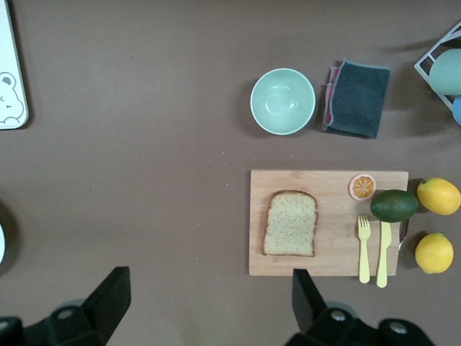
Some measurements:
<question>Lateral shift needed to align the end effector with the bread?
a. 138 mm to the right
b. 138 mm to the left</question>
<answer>a.</answer>
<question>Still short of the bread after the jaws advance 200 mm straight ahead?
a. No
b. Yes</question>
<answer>b.</answer>
